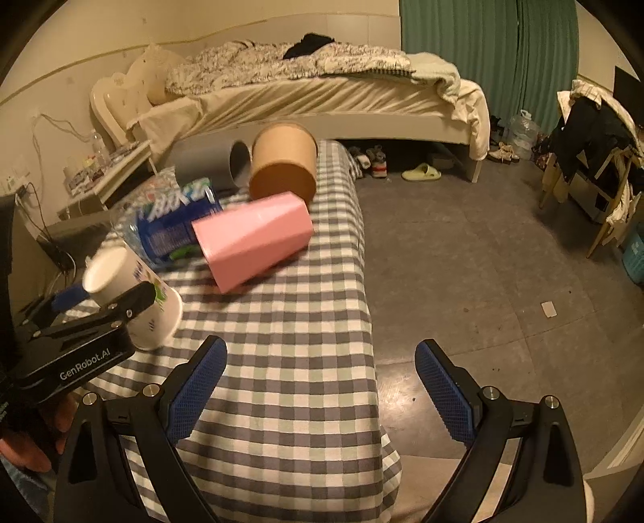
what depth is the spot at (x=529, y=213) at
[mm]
1070 millimetres.

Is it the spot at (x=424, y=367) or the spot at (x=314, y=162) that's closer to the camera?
The spot at (x=424, y=367).

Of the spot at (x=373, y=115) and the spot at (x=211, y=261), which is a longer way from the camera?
The spot at (x=373, y=115).

